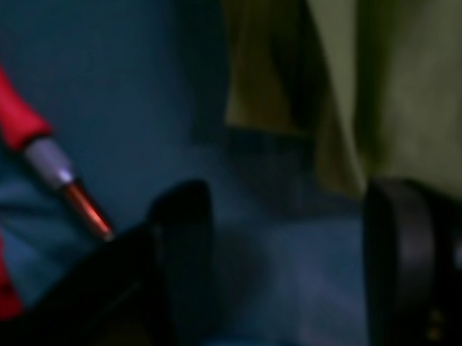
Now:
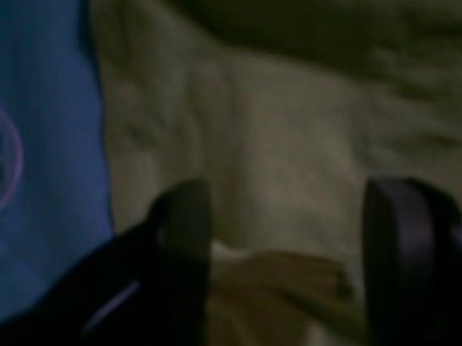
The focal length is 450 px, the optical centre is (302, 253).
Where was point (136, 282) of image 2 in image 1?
on the gripper
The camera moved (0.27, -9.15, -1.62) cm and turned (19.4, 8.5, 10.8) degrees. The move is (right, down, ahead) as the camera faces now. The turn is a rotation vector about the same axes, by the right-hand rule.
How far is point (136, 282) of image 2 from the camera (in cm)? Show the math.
Match in image 1: it moves with the camera, so can't triangulate
Depth ~ 7.7 cm
